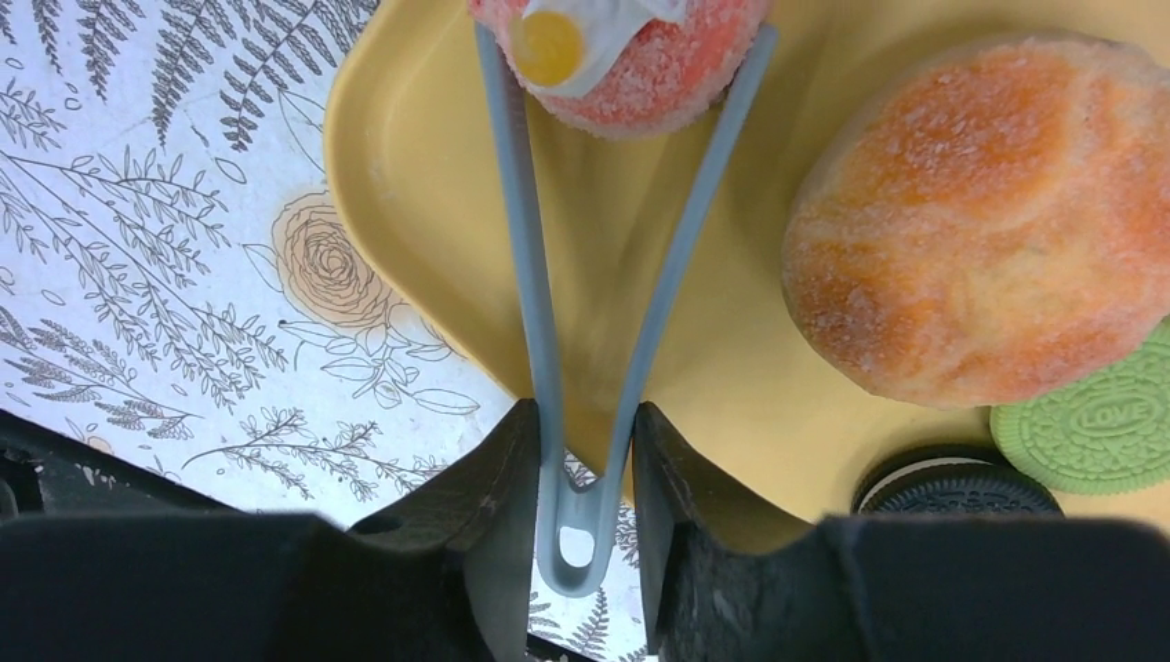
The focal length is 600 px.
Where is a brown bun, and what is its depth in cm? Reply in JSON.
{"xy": [977, 240], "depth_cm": 9.1}
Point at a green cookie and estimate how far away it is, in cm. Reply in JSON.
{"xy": [1082, 437], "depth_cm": 13.0}
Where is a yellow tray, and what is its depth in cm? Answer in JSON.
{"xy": [758, 400], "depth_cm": 15.2}
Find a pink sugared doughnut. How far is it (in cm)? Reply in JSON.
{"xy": [672, 72], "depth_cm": 9.6}
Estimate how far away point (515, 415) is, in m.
0.126
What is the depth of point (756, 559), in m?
0.043
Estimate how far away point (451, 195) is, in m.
0.144
